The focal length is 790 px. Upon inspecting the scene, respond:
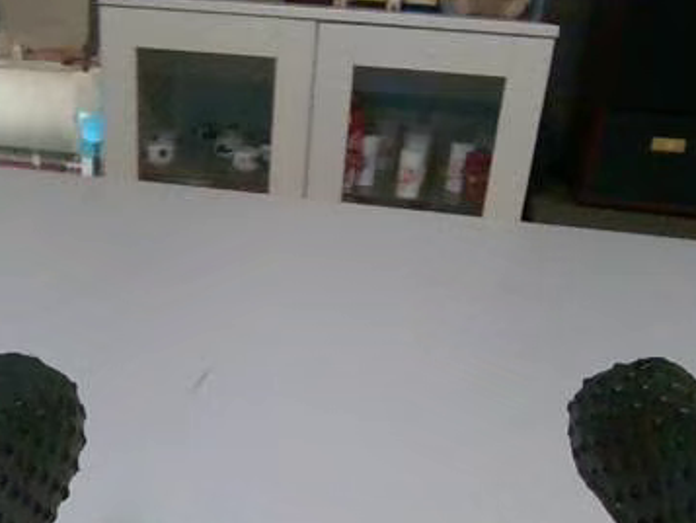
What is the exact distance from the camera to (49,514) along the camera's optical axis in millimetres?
91

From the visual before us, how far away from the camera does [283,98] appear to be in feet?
3.923

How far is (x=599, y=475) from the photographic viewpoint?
102mm

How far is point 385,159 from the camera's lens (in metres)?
1.249

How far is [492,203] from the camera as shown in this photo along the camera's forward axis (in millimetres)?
1225

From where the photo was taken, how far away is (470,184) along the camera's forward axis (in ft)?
4.092

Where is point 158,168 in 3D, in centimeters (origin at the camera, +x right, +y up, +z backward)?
(-30.7, 14.9, -126.4)

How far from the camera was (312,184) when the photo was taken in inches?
48.60

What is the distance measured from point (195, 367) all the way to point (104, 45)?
878mm

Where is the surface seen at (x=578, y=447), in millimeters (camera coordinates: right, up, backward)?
(31, -25, -107)

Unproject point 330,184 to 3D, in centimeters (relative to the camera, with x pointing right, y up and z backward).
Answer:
(-2.9, 11.8, -123.3)

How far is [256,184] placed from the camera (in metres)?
1.268

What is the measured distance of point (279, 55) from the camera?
1.173m
